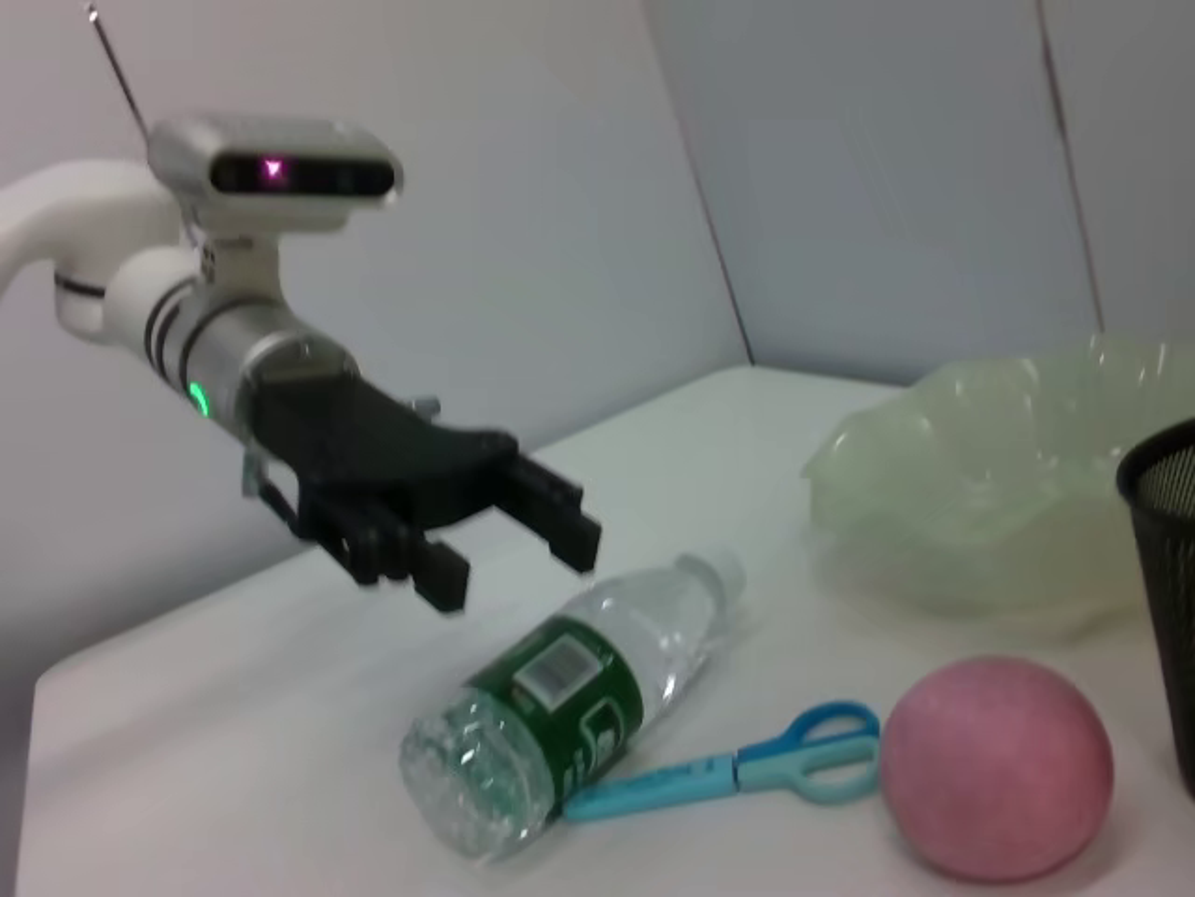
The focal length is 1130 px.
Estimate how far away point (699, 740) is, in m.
0.46
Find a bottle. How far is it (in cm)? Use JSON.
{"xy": [533, 729], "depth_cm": 41.3}
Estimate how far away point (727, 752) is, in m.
0.45
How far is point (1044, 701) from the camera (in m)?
0.33
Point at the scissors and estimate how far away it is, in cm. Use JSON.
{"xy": [787, 761], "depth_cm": 41.9}
